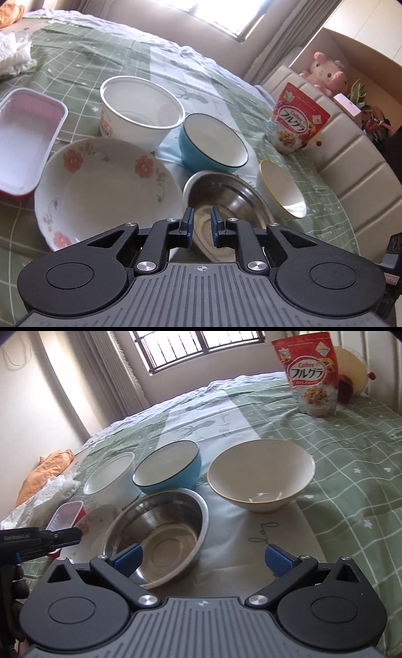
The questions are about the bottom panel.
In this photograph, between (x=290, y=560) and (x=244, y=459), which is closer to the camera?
(x=290, y=560)

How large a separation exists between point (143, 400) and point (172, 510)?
2.20m

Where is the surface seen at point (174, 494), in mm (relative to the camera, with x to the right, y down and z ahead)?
(-45, -9, 292)

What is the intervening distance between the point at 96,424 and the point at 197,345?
1.45 m

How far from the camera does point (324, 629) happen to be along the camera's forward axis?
3.6cm

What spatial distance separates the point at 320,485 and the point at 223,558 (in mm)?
186

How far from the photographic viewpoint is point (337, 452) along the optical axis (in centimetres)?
26.5

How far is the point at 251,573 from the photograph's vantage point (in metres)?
0.21

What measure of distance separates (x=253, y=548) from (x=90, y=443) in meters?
1.52

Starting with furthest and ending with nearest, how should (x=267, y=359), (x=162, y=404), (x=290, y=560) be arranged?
(x=267, y=359), (x=162, y=404), (x=290, y=560)

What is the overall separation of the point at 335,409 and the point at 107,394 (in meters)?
2.47

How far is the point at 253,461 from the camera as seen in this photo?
29.4 centimetres

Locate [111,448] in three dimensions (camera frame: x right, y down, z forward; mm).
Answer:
(-440, -251, 808)

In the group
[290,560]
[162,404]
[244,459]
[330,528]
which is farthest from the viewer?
[162,404]

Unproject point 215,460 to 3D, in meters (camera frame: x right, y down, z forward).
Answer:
(0.019, -0.064, 0.296)

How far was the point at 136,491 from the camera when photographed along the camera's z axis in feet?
1.34

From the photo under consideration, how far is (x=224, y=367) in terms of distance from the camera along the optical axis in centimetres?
171.4

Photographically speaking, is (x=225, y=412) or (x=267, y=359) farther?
(x=267, y=359)

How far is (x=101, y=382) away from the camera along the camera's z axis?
1.78m

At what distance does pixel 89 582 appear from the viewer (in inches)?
2.81

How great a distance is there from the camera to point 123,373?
1.70 meters

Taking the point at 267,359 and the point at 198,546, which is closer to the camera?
the point at 198,546

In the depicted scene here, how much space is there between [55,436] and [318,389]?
1.88 m
